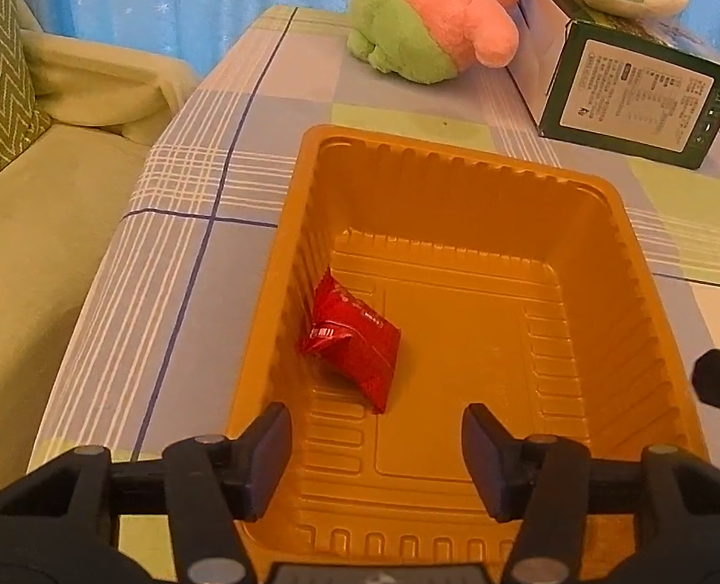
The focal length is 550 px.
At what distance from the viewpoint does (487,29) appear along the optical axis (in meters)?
0.467

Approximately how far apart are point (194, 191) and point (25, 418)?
1.733ft

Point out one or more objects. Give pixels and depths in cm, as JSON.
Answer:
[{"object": "pink-and-green plush", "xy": [439, 13], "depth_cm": 47.6}, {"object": "red snack packet", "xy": [354, 342], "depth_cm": 26.9}, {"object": "orange plastic tray", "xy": [646, 287], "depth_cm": 28.7}, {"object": "green box", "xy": [631, 98], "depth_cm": 46.6}]

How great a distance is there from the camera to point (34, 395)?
2.257 ft

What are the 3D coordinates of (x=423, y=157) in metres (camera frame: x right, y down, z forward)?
(0.040, -0.086, 0.344)

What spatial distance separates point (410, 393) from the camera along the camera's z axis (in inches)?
11.72

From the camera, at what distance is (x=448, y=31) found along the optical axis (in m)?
0.481

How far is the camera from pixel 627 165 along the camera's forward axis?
0.497 meters

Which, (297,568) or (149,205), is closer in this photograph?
(297,568)

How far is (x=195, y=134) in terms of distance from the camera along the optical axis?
0.429 metres

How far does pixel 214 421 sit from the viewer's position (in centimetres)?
27.0

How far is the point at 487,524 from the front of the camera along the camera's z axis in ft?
0.821

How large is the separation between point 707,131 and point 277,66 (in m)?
0.461

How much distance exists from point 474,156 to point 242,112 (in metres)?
0.223

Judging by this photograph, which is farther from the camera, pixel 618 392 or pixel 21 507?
pixel 618 392

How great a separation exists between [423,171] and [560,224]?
0.340 ft

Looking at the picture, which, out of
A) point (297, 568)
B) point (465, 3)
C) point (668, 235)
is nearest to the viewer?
point (297, 568)

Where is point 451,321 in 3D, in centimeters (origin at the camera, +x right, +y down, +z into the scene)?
(5.6, 1.8, 33.6)
